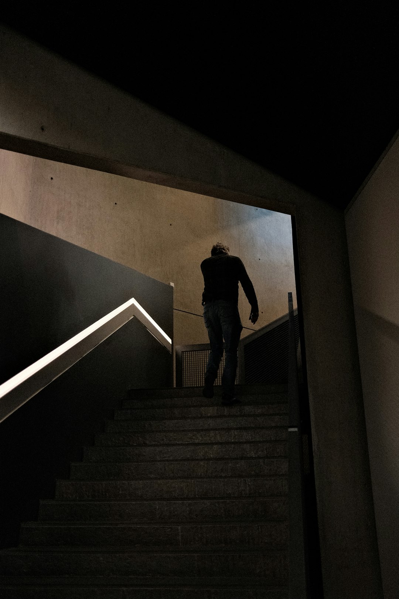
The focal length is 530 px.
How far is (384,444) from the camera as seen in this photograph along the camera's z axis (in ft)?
8.80

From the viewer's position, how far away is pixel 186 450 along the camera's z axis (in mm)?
3801

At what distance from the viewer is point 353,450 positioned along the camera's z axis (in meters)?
2.90

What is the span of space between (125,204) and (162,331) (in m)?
2.04

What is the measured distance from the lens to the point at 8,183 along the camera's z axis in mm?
5238

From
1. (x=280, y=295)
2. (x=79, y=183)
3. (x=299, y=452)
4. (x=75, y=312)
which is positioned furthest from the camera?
(x=280, y=295)

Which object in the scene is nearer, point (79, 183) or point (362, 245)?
point (362, 245)

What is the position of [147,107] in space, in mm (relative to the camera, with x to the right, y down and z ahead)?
(-291, -1072, 2967)

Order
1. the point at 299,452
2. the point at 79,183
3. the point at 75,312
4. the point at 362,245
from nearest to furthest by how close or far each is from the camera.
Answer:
the point at 299,452 < the point at 362,245 < the point at 75,312 < the point at 79,183

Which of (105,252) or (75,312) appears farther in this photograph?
(105,252)

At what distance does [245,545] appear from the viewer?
2.90 meters

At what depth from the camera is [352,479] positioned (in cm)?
285

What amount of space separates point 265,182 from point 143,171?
774mm

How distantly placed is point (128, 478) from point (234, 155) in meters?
2.30

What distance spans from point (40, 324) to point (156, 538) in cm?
174

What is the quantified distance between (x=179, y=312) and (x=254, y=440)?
12.1ft

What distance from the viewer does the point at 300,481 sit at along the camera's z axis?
1896 mm

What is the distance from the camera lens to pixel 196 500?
3.26 m

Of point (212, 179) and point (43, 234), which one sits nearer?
point (212, 179)

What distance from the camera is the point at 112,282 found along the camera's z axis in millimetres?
5094

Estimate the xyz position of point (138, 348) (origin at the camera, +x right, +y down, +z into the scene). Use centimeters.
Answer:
(-62, 49, 541)

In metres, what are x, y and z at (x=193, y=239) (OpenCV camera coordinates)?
(-0.09, -0.91, 8.01)

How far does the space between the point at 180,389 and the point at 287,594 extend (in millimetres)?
2541
